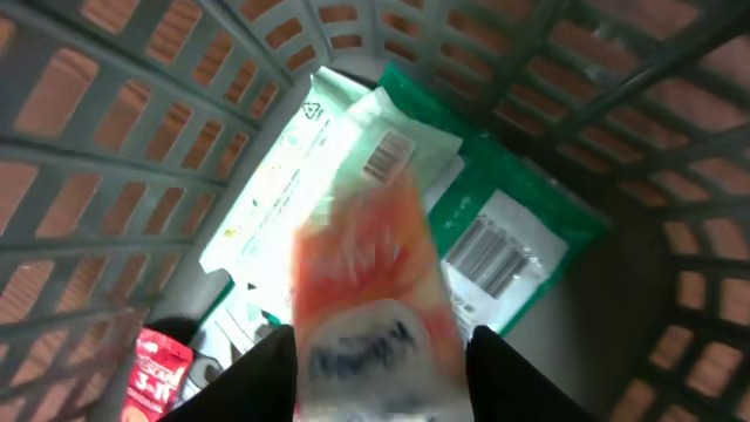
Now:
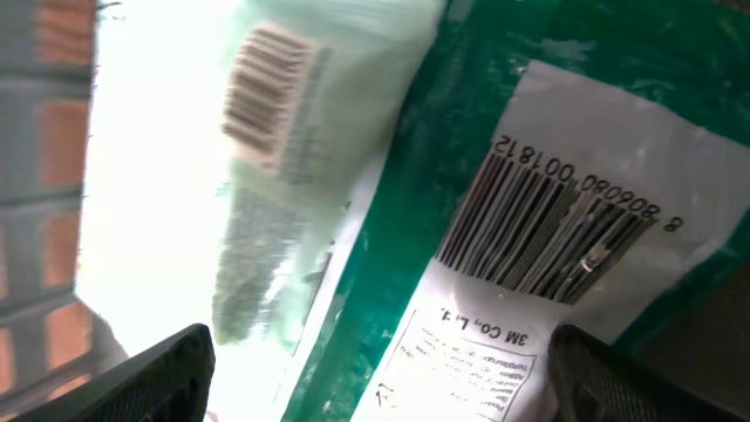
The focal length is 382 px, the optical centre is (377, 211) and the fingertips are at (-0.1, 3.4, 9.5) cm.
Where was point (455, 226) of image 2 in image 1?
[457, 245]
